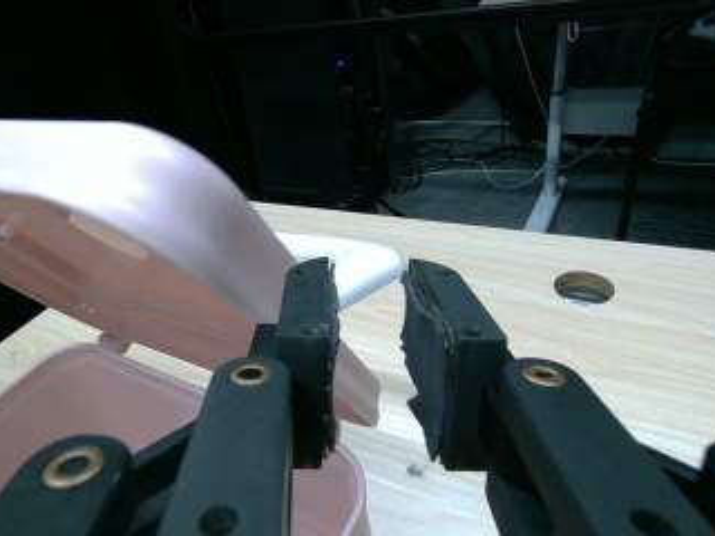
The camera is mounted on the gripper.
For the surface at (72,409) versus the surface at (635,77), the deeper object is the surface at (635,77).
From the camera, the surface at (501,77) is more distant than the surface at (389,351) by 1.50 meters.
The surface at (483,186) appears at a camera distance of 1.91 meters.
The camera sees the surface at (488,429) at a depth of 0.07 meters.
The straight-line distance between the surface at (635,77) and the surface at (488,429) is 2.05 meters.
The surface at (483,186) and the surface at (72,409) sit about 1.80 meters from each other.
